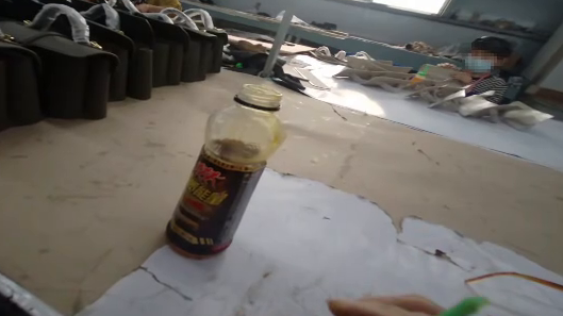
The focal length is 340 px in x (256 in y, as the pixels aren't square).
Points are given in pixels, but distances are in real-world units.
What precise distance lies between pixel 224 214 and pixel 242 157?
8.0cm

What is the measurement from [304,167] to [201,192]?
0.323 meters

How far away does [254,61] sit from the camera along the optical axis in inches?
43.00

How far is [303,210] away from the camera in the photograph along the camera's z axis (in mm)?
474

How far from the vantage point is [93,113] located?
55.5cm

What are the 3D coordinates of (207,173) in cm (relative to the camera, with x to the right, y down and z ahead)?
(-6.5, 1.8, 29.7)

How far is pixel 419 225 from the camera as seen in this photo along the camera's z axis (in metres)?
0.525

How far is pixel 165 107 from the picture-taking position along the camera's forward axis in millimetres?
678

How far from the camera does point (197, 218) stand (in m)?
0.322

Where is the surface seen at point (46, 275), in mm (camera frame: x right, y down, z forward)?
(-191, 126, 278)

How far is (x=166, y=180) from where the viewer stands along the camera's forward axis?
0.454 meters

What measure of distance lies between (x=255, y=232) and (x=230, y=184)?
0.446 feet

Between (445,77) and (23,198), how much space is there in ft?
6.171

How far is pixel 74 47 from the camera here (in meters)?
0.474

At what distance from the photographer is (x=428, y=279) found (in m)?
0.424

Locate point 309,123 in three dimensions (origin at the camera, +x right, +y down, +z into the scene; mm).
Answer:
(64, -107, 799)
